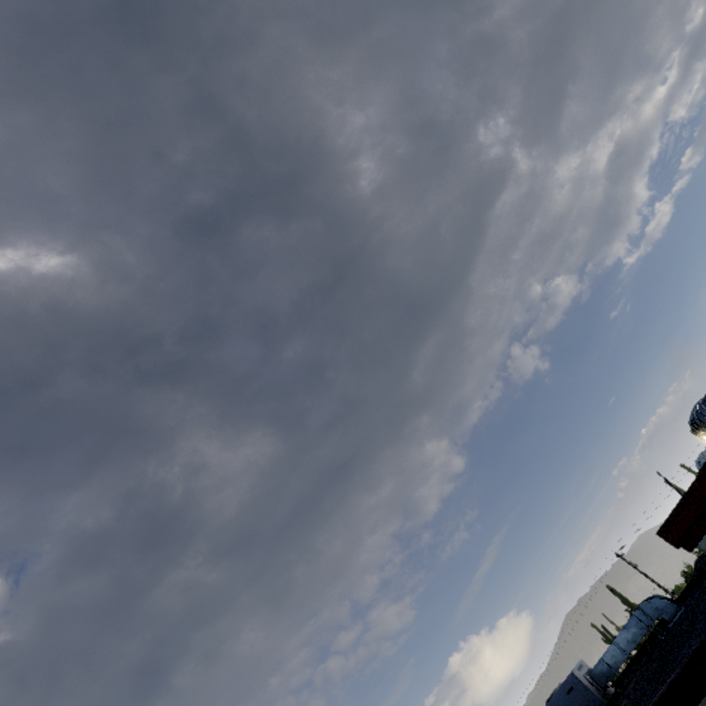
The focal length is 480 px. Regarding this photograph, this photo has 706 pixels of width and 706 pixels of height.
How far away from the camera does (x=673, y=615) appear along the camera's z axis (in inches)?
384

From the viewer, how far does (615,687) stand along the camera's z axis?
1117 cm

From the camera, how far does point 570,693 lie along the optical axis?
10.4 meters

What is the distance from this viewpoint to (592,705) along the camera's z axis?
396 inches

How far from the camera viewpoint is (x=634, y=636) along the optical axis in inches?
398

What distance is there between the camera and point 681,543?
345cm
